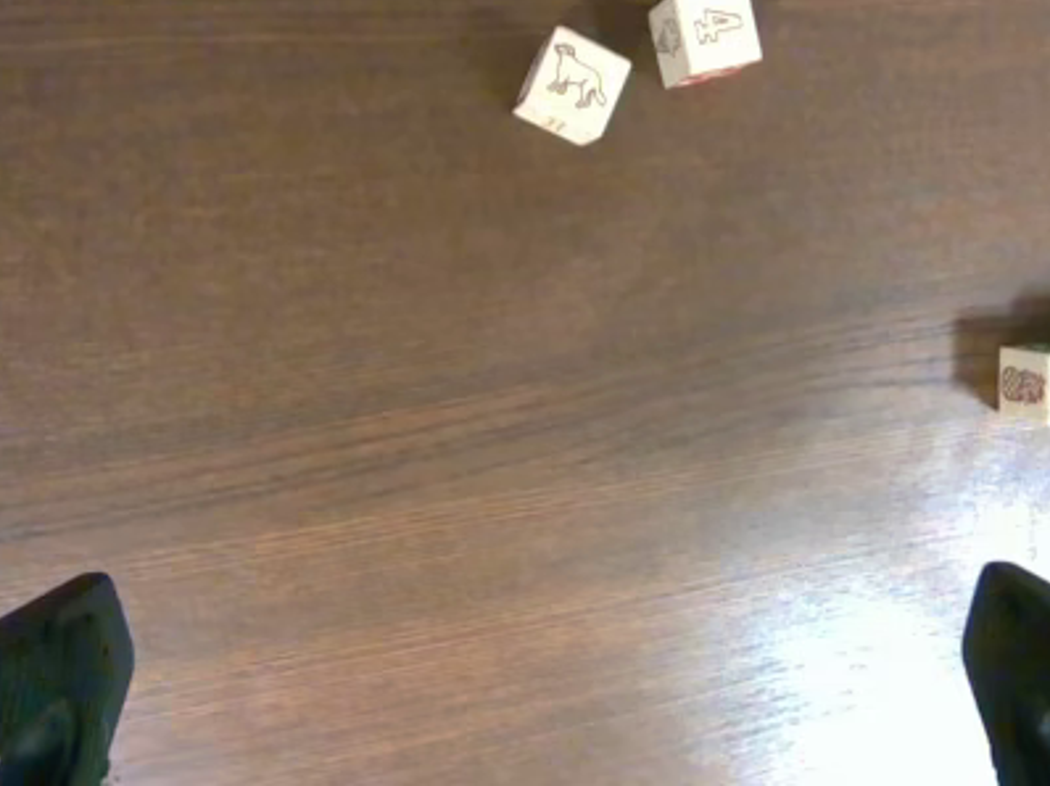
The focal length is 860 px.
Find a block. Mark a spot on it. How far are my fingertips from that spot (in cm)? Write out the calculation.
Where the fingertips would meet: pixel (545, 616), depth: about 9.5 cm
Block: pixel (705, 38), depth: about 31.2 cm
Ahead = object depth - fingertip depth = 31.2 - 9.5 = 21.7 cm
Right of the fingertips: about 5.6 cm
Down from the fingertips: about -13.4 cm
Distance = sqrt(ahead^2 + right^2 + down^2) = sqrt(21.7^2 + 5.6^2 + (-13.4)^2) = 26.1 cm
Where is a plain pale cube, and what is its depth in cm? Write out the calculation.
Location: (579, 75)
Edge pixels: (553, 130), (592, 44)
Apparent size = sqrt((592 - 553)^2 + (130 - 44)^2) = 94 px
Actual size: about 3.3 cm
Distance from the camera = focal length * actual size / apparent size = 860 * 3.3 / 94 = 30.2 cm
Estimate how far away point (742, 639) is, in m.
0.364
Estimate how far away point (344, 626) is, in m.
0.329
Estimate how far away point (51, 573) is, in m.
0.306
